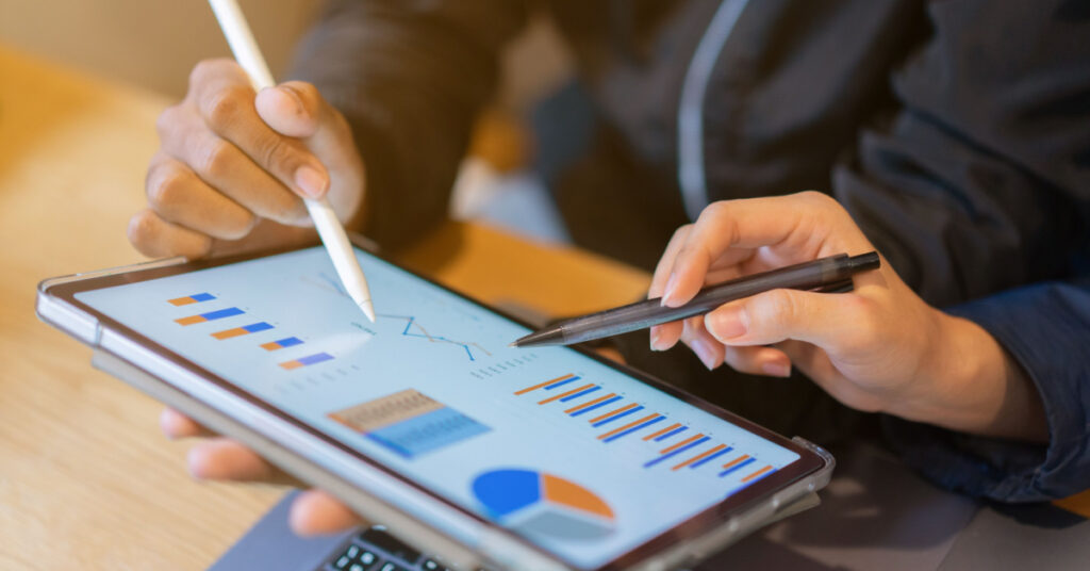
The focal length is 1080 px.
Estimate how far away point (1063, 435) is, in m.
0.41
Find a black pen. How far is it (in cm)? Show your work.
Pixel: (705, 298)
Endpoints: (511, 344), (877, 259)
Apparent size = √((877 − 511)² + (344 − 259)²) = 376 px
Real size ≈ 13.5 cm
Distance = focal length × real size ÷ apparent size = 1080 × 13.5 ÷ 376 = 38.8 cm
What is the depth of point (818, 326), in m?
0.37
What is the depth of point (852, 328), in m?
0.37
